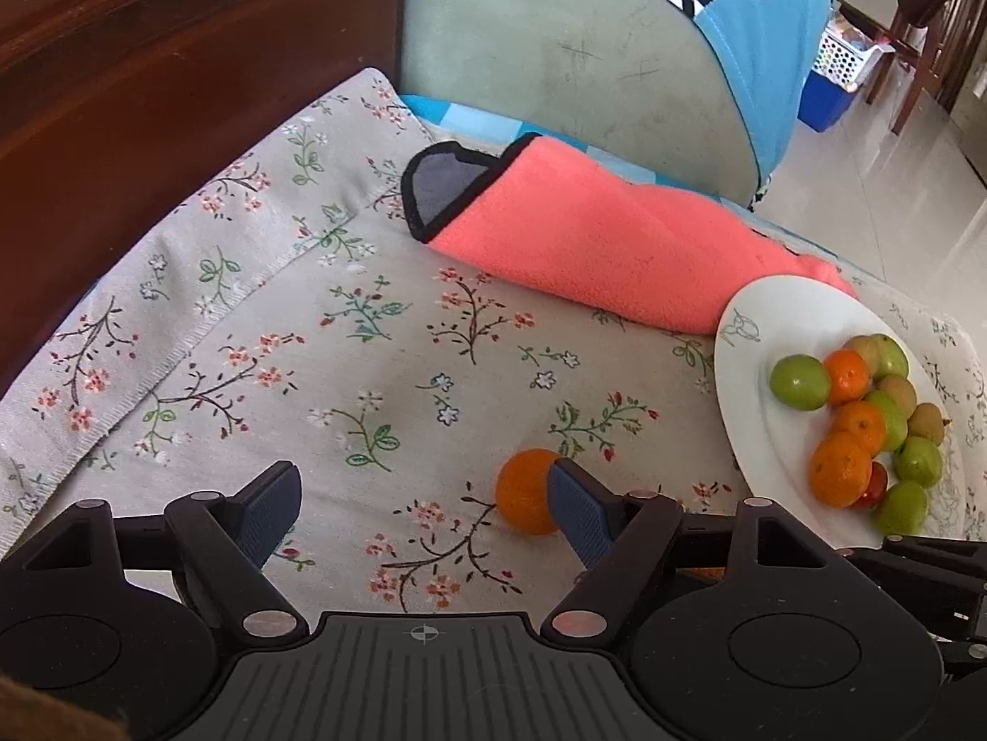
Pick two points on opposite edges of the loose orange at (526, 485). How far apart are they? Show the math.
Physical size ≈ 3.1 cm
Opposite edges: (524, 534), (528, 448)
Apparent size = √((528 - 524)² + (534 - 448)²) = 86 px
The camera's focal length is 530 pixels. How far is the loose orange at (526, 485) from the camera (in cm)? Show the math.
Distance = focal length · physical size / apparent size = 530 · 3.1 / 86 = 19.1 cm
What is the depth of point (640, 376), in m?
0.238
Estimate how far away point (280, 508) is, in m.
0.124
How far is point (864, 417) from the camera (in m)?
0.191
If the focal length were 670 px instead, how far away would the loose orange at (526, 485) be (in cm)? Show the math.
Distance = focal length · physical size / apparent size = 670 · 3.1 / 86 = 24.2 cm
